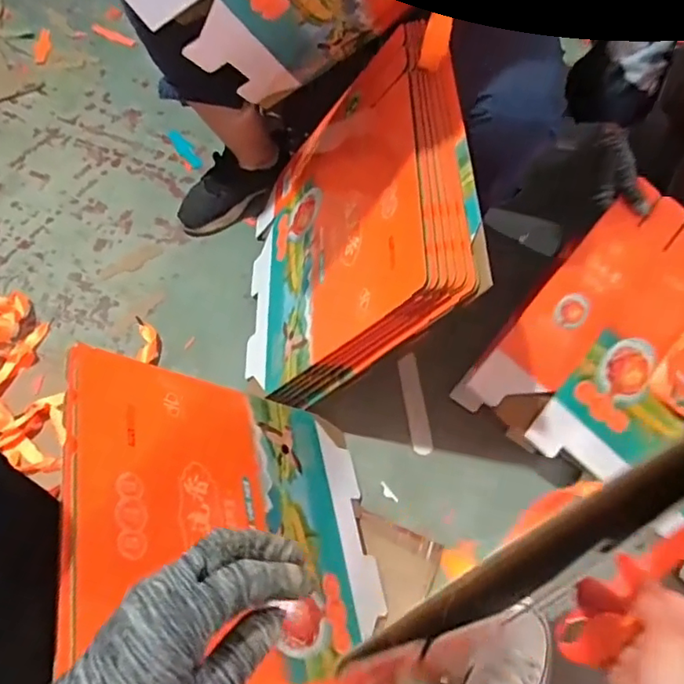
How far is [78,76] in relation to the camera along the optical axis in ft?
4.015

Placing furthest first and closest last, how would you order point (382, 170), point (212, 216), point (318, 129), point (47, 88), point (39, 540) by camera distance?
point (47, 88) > point (212, 216) > point (318, 129) > point (382, 170) > point (39, 540)

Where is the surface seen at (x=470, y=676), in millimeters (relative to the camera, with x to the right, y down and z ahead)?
(149, 388, 663)

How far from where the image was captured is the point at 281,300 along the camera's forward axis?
86.1 cm

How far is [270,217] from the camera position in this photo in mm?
1007

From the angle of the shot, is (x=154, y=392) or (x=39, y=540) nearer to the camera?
(x=39, y=540)

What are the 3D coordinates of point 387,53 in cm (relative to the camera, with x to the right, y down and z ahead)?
(6.2, -39.4, 78.1)

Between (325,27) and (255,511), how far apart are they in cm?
57.8

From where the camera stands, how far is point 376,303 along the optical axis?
25.11 inches

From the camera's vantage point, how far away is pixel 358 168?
767mm

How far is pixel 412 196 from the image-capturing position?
0.634 metres

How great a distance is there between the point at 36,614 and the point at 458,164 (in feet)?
1.864

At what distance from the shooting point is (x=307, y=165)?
0.913m

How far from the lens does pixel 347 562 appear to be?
71.9 cm

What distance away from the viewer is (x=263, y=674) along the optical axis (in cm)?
53.3

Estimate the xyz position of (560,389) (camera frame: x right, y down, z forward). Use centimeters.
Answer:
(29.3, 6.4, 76.7)

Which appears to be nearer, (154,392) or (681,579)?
(154,392)

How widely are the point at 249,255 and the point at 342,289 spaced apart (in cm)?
34.1

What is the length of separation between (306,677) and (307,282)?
0.480 meters

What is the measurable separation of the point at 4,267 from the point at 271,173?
49.8 cm

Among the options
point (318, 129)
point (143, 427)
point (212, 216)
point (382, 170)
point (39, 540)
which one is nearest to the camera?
point (39, 540)

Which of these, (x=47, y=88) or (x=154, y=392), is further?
(x=47, y=88)

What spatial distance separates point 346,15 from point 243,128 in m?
0.280
